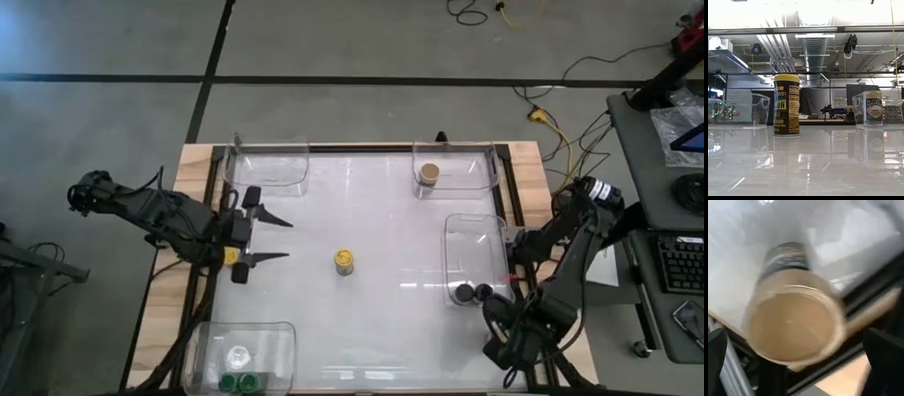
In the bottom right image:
**Figure out the three-component gripper-frame offset to the tan-lidded jar at <794, 320>. Report lengths in cm.**
0.2 centimeters to the left, 0.5 centimeters up, 1.2 centimeters forward

